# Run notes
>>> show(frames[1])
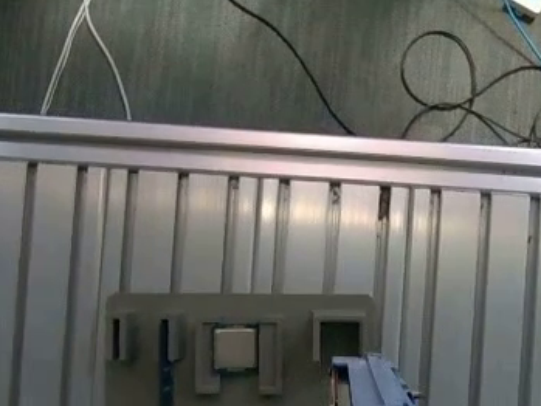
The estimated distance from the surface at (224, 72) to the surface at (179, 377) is 1.01 metres.
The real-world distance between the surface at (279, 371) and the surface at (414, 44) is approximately 1.07 metres.
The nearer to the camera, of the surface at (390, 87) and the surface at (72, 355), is the surface at (72, 355).
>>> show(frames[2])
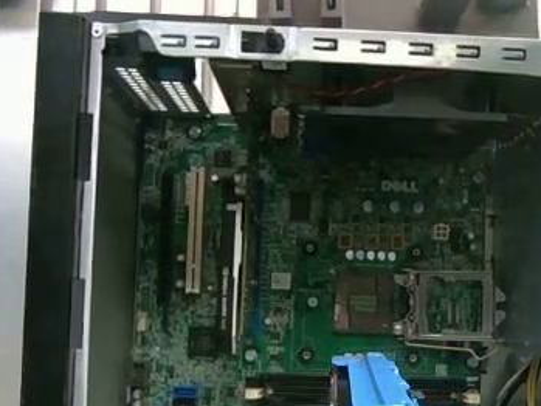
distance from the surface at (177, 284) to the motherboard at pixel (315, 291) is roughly 0.09 metres
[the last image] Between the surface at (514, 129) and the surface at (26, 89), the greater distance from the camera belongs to the surface at (26, 89).
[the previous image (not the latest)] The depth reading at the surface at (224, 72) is 1.40 metres.
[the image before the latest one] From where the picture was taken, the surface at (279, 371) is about 0.46 metres away.
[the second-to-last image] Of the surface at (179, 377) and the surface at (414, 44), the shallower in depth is the surface at (179, 377).
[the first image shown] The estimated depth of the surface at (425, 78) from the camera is 1.35 metres.
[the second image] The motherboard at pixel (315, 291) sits 0.43 metres from the camera.
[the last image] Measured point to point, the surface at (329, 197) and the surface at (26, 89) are 0.24 metres apart.
